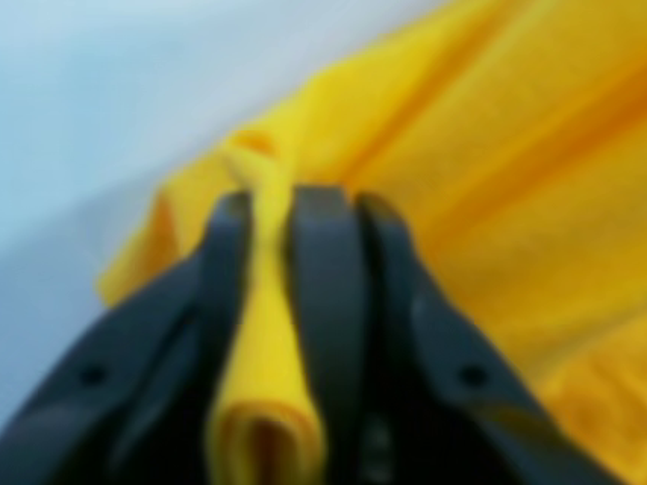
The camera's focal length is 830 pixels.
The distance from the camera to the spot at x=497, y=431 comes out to 3.0 in.
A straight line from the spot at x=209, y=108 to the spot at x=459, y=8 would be 2.1 in long.
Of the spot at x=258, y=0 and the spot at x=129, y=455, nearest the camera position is the spot at x=129, y=455.
